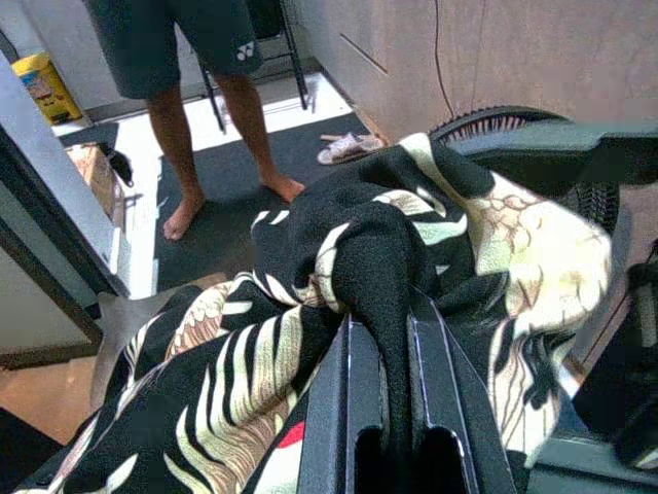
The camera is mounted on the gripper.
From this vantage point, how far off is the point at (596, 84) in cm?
61.2 centimetres
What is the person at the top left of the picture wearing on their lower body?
The person is wearing dark shorts with a small white logo.
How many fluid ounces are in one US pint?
16 fluid ounces
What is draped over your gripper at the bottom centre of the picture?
A black and cream patterned cloth is draped over the gripper.
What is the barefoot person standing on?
The person is standing on a dark mat on the floor.
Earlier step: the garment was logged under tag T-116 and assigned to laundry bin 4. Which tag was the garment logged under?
T-116
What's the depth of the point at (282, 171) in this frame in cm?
133.7 centimetres
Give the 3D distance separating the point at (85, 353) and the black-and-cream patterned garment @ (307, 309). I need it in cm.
105.1 centimetres
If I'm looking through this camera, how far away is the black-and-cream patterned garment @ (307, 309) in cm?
10.5 centimetres
